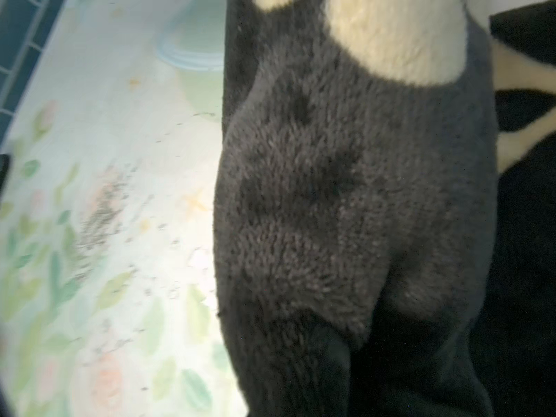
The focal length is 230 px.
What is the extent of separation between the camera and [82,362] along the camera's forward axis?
0.832 feet

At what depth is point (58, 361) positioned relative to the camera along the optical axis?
0.272 meters

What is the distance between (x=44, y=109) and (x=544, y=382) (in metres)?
0.636

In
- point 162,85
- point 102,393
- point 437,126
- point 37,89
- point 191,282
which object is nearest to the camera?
point 437,126

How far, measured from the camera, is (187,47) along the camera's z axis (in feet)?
0.907

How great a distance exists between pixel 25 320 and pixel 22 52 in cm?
43.3

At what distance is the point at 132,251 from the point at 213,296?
11.2 centimetres

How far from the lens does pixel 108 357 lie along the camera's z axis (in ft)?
0.781

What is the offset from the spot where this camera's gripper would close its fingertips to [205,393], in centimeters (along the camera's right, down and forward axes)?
(-6.5, 8.1, 8.9)

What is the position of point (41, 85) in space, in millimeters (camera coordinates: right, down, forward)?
(-398, -194, 439)

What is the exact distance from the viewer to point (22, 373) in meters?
0.298

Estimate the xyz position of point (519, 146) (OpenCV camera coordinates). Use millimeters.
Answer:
(143, -34, 126)

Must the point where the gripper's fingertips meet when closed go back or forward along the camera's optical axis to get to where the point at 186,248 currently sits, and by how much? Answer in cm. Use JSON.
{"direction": "forward", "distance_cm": 12.6}

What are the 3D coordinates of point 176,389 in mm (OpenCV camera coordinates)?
(-82, 137, 196)

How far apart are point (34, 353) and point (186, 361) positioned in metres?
0.233

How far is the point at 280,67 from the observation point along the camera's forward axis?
0.063 m

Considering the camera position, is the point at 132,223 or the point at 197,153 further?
the point at 132,223

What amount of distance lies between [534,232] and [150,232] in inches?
11.61

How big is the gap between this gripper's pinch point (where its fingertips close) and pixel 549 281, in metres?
0.134

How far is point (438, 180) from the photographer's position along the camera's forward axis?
0.189ft

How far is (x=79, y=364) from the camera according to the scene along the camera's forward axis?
25.5 centimetres

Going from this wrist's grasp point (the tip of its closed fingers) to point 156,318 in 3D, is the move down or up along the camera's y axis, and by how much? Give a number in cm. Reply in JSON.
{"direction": "down", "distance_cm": 4.0}

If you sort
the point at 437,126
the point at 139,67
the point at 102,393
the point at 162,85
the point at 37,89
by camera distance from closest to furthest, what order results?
the point at 437,126
the point at 102,393
the point at 162,85
the point at 139,67
the point at 37,89

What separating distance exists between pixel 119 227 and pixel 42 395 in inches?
7.45

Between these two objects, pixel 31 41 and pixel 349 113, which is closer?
pixel 349 113

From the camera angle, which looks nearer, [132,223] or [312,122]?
[312,122]

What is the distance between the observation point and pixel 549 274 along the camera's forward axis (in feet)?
0.357
